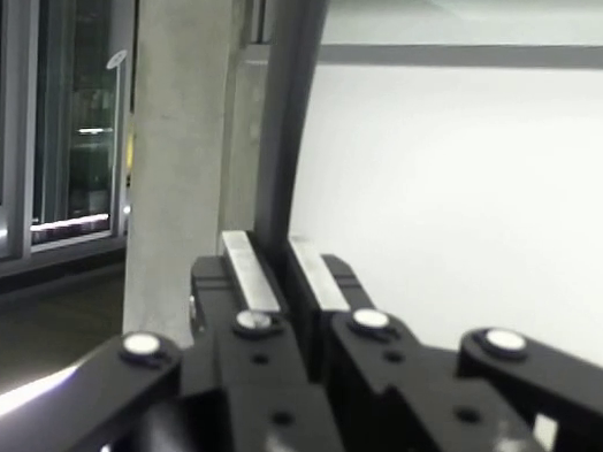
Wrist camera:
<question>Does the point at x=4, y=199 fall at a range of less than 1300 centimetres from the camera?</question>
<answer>Yes</answer>
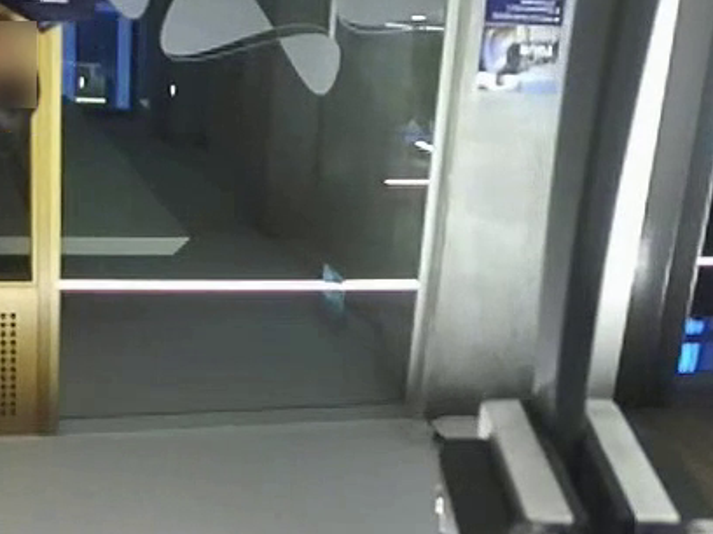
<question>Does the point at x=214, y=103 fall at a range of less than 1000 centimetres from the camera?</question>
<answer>Yes</answer>
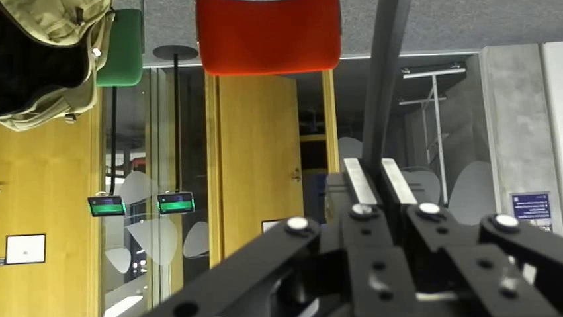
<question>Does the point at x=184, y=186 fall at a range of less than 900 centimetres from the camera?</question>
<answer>Yes</answer>
